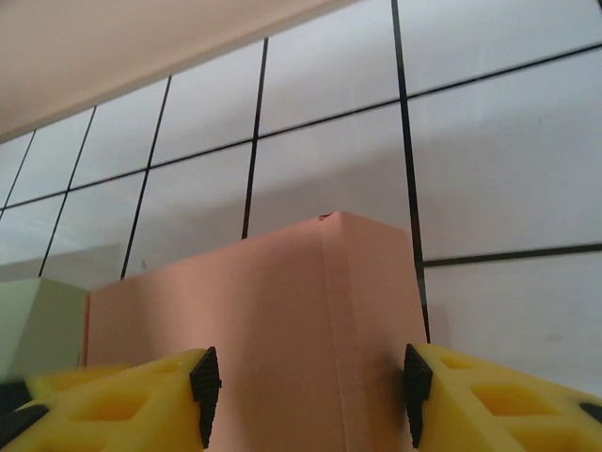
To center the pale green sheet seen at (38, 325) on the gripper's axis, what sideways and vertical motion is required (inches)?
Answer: 6.4 to the left, then 3.1 down
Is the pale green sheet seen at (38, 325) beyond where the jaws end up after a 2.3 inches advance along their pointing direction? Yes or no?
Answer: yes
